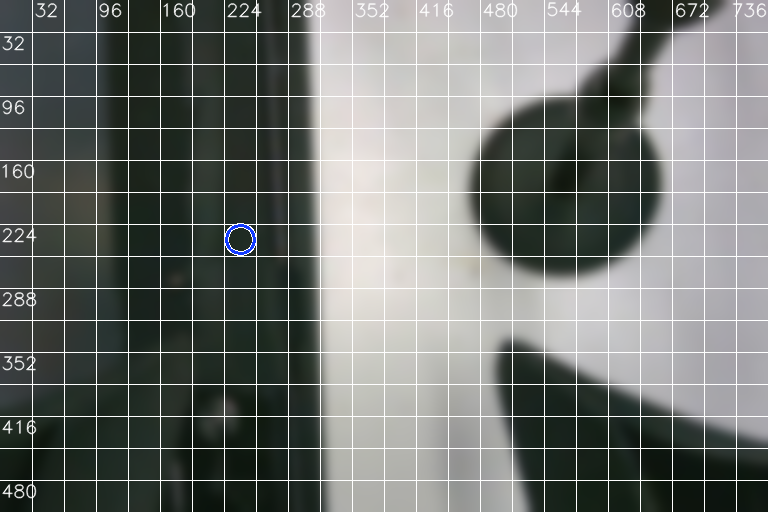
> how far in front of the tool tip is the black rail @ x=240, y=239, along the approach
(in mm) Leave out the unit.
184
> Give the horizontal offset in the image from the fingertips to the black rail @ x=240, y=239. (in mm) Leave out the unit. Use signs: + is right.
-79
